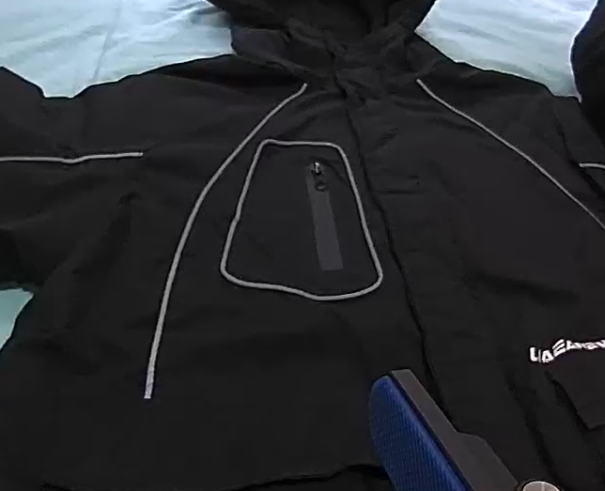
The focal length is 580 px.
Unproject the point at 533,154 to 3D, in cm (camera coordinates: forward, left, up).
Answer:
(48.7, -20.9, 7.6)

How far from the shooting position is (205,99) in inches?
18.86

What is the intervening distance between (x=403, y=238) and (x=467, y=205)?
0.228ft

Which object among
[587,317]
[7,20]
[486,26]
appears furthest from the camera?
[486,26]

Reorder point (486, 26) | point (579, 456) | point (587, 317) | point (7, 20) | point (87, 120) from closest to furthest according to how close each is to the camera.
point (579, 456), point (587, 317), point (87, 120), point (7, 20), point (486, 26)

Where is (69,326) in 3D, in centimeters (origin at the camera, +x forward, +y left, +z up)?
(29.6, 12.5, -4.6)

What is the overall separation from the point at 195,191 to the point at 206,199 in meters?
0.011

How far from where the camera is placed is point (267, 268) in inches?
14.23

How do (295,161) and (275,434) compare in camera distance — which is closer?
(275,434)

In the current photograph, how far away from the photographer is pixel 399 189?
43.0cm

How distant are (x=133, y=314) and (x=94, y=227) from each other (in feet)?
0.216

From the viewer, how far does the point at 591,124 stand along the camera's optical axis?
0.512m

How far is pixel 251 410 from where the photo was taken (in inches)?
11.22

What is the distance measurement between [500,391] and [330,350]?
4.01 inches

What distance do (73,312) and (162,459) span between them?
101 millimetres

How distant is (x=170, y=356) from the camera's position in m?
0.302

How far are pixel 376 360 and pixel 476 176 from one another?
203mm

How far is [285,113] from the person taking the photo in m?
0.481

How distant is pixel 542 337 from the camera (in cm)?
34.2

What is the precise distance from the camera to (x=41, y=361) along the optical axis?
279 mm

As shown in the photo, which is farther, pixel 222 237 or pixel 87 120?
pixel 87 120

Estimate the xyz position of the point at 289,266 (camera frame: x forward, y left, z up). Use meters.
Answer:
(0.366, 0.008, -0.013)
